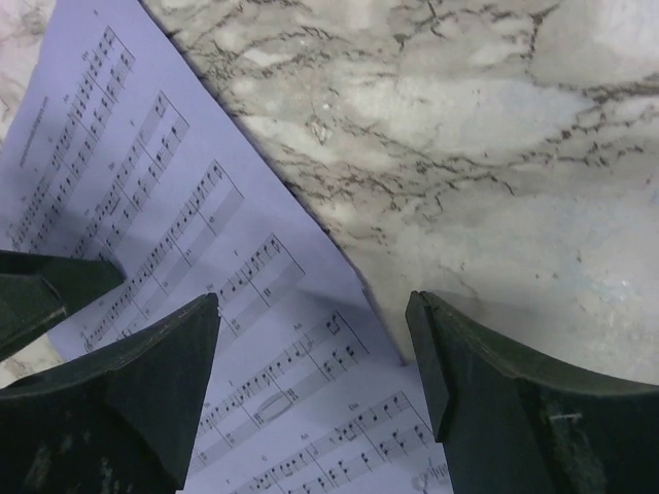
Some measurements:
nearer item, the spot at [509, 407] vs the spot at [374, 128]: spot at [509, 407]
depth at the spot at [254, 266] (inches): 7.1
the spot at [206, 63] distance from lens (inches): 6.7
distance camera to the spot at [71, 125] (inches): 8.3
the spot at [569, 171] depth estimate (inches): 4.8
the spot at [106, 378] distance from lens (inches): 3.0
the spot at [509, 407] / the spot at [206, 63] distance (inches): 6.7
